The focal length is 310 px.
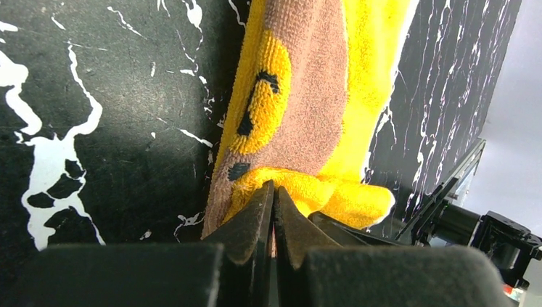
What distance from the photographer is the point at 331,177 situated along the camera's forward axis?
177mm

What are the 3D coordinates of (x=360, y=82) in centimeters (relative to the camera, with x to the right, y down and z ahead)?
(4.9, -3.9, 17.0)

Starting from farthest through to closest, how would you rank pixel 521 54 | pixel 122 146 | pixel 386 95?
pixel 521 54, pixel 386 95, pixel 122 146

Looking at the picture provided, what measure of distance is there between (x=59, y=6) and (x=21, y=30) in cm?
1.1

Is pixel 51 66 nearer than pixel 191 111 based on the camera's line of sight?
Yes

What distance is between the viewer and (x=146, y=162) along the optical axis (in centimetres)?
11.0

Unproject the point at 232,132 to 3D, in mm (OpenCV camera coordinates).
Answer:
(-15, -8, 123)

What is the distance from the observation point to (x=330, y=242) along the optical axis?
0.268 feet

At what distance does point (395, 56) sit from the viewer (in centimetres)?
18.8

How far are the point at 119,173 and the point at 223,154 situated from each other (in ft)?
0.128

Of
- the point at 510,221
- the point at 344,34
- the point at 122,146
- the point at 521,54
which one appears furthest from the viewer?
the point at 521,54

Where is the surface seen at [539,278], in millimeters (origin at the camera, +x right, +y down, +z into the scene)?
(353, 164, 402)

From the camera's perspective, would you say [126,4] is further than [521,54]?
No

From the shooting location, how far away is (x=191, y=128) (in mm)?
119

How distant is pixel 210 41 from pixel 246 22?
18 millimetres

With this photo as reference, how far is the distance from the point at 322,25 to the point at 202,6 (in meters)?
0.054

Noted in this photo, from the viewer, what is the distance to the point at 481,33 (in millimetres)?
395

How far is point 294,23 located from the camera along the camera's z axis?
11.2 cm

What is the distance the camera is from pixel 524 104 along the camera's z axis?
1.998 ft

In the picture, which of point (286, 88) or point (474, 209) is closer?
point (286, 88)

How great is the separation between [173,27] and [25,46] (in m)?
0.040

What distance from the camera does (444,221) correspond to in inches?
19.68
